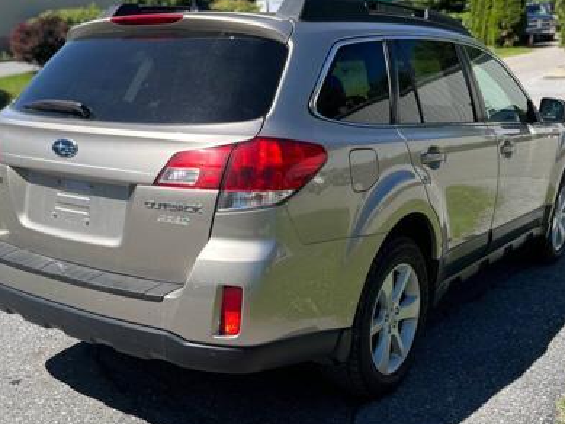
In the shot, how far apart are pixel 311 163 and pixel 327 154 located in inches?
4.5

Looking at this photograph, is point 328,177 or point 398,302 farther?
point 398,302

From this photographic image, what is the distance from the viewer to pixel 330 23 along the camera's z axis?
3.66 metres

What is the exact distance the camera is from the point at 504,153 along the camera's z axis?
486 centimetres

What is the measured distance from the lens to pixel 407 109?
396 centimetres

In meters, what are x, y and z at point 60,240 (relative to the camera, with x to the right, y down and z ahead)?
(-0.97, 0.12, 3.37)

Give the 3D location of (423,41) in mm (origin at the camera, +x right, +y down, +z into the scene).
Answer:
(777, -942, 4352)

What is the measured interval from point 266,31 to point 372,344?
1.54 m

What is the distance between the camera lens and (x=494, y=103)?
4.97m

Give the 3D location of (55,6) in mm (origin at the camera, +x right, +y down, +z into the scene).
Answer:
(-10055, -9113, 34327)

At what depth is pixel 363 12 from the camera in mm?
4042

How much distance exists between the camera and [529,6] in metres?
43.4

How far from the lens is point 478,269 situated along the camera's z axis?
15.7 ft

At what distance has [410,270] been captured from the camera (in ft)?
12.7

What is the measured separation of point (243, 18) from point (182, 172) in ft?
2.64

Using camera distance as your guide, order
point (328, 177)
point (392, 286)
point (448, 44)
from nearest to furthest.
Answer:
point (328, 177), point (392, 286), point (448, 44)

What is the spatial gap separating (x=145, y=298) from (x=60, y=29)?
1929 centimetres

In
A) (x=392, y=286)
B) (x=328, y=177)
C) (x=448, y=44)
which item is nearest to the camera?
(x=328, y=177)

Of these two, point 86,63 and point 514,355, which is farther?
point 514,355

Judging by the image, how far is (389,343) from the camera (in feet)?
12.6

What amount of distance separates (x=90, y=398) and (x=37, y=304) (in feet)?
2.14

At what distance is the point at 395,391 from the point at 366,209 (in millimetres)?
1071

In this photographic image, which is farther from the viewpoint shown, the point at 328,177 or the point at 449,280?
the point at 449,280
